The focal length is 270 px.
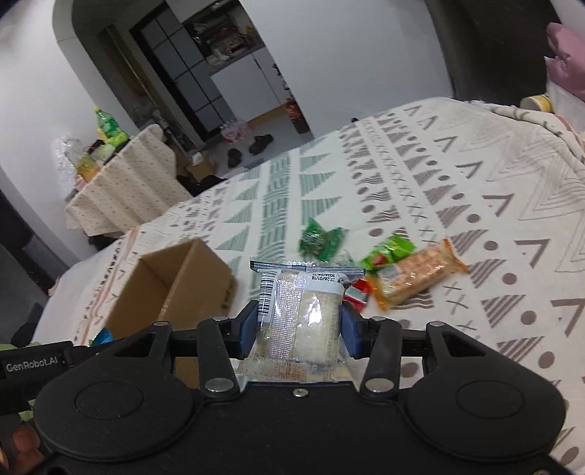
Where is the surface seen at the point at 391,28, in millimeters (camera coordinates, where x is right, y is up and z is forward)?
(483, 1123, 1062)

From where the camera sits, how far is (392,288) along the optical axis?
25.1 centimetres

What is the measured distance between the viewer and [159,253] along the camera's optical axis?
1.246ft

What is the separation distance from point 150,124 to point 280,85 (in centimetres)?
154.8

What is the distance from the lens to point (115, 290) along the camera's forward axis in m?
0.618

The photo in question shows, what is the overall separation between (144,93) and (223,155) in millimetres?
1569

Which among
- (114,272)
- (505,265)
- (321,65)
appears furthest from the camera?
(321,65)

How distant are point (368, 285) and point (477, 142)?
29.4 cm

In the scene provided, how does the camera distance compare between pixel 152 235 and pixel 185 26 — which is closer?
pixel 152 235

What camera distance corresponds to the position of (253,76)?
2.292m

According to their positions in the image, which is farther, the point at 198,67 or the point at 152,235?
the point at 198,67

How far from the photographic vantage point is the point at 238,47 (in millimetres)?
2221

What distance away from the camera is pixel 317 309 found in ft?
0.418

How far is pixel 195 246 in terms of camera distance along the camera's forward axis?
1.084 feet

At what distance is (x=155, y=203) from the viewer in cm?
95.4

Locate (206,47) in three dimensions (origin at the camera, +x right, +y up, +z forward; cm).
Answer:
(-106.2, 217.8, 237.5)

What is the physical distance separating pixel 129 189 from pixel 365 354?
106.9 centimetres
